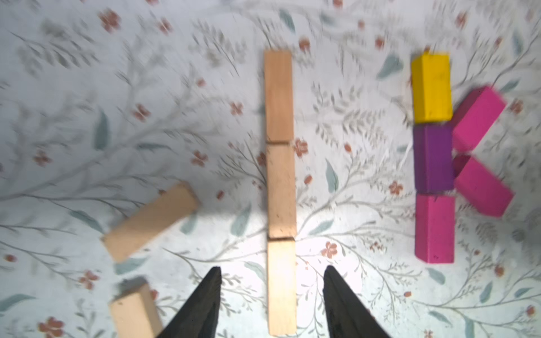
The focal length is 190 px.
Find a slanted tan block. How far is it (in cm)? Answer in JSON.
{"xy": [177, 203], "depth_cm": 15.5}
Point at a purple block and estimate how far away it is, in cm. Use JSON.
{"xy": [432, 147], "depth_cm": 17.7}
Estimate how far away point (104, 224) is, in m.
0.162
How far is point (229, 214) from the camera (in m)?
0.172
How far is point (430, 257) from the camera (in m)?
0.175
